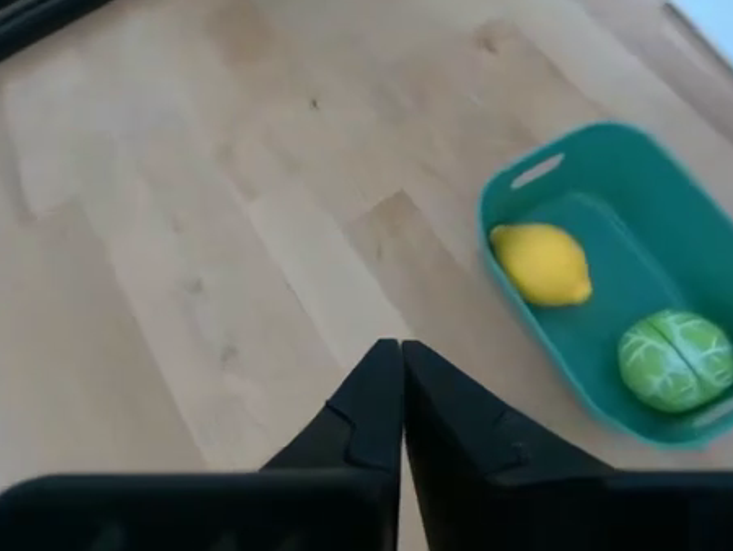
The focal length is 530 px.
Suppose the image is mirrored so that its left and right trade places. Is the tupperware then on the left or right side?
Answer:
left
If the photo were mistakenly rotated 180 degrees and then flipped top-to-bottom, which side of centre would the lemon be on, left or right?
Answer:
left
To hold on to the lemon with a single half-width crop, which side should I cut away, right or left?
Answer:
left
